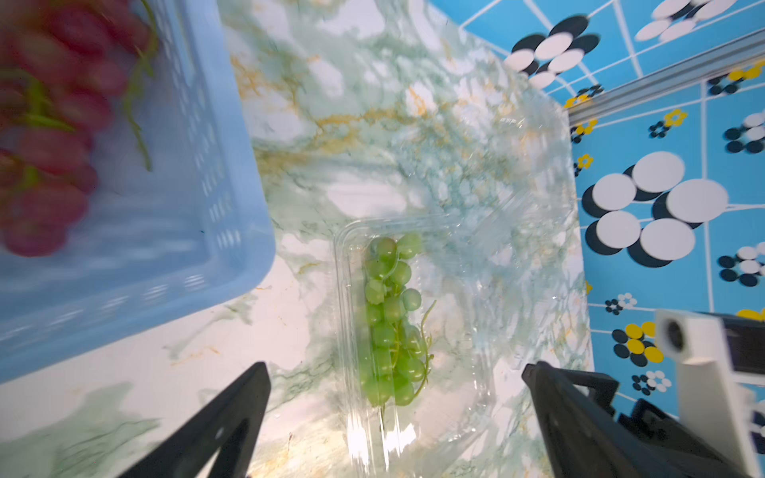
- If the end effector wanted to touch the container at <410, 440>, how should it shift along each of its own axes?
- Move 1.4 cm right, 20.0 cm down and 7.9 cm forward.
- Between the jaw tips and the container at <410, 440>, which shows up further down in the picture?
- In the picture, the container at <410, 440> appears further down.
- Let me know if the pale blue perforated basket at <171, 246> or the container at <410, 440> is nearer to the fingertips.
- Looks like the pale blue perforated basket.
